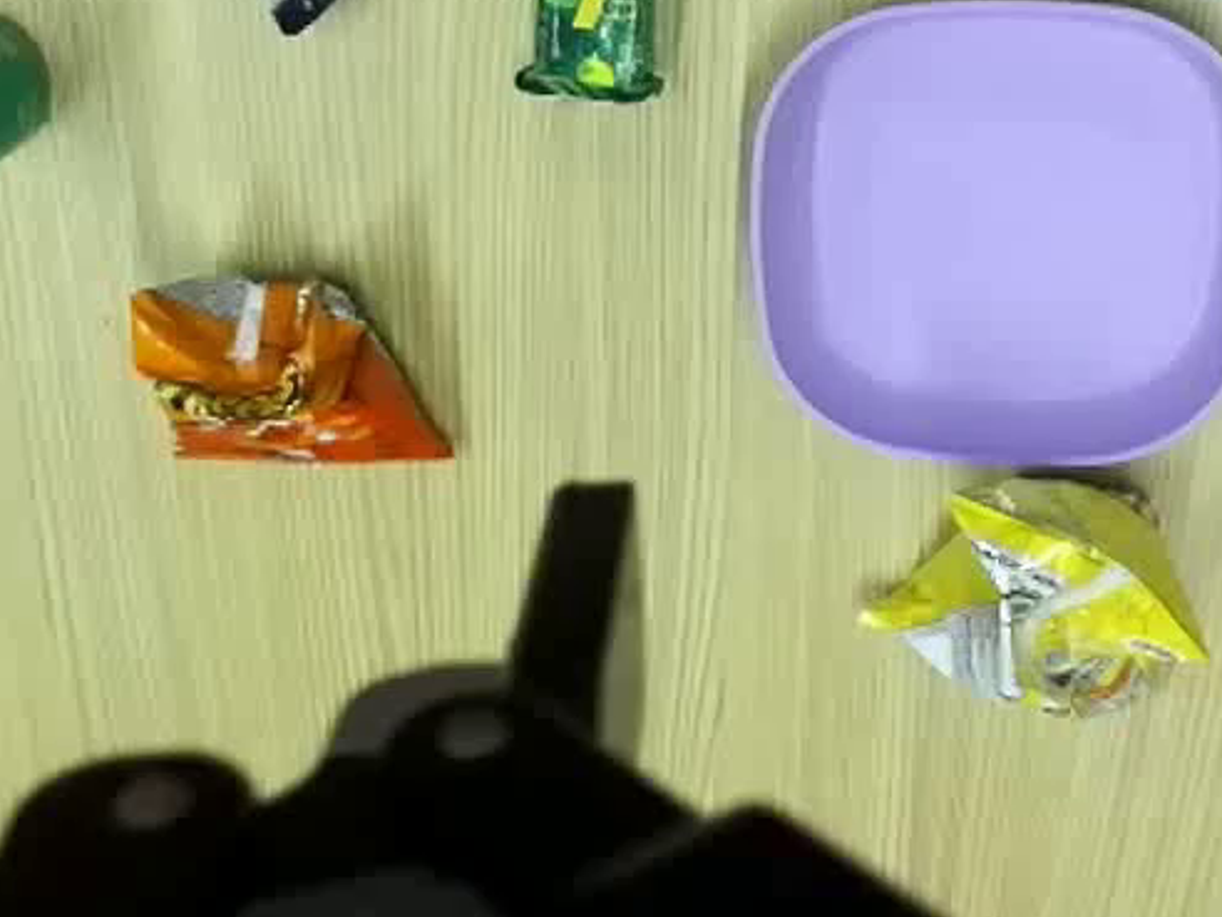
Which side of the orange bag at <269, 369> do I nudge, right or left, so it ends up closer to the middle of the image?
[A] left
[B] right
A

For the yellow bag at <1041, 612> to come early in a sideways sweep across the picture, which side should the sweep start on, left or right?
[A] right
[B] left
A

Which side should I shove the yellow bag at <1041, 612> from, left or right, so it slides out of the frame across the closer side edge?
[A] right
[B] left
B

